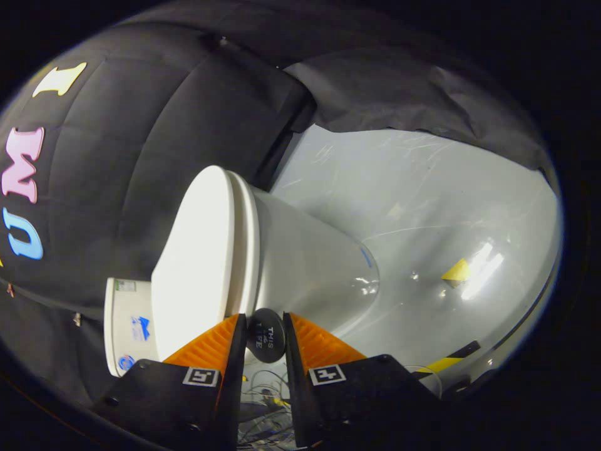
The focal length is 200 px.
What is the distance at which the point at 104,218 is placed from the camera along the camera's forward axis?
54.0 cm

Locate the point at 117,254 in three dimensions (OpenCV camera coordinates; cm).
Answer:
(-86.8, 15.9, 65.9)

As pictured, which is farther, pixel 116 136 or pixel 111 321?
pixel 116 136

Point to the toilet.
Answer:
(311, 264)

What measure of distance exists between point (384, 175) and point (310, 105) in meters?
0.567

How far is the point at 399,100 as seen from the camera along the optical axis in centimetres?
46.0

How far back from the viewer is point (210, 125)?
0.630 m

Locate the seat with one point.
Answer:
[249, 250]

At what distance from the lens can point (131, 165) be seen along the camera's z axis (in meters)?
0.519

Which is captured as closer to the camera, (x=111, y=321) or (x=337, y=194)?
(x=111, y=321)

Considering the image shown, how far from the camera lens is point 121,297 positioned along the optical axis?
35.4cm

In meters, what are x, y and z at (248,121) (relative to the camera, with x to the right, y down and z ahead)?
(-0.197, -0.498, 0.714)

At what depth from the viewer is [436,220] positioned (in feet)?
1.334

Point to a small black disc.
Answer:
(265, 335)

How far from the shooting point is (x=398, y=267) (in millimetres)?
438

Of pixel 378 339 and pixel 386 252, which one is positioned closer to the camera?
pixel 378 339

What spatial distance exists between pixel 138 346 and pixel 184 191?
2.300 ft

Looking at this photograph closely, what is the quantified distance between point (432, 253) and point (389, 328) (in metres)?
0.219

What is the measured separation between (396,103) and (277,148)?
58.9 cm

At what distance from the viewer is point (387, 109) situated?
1.646 ft
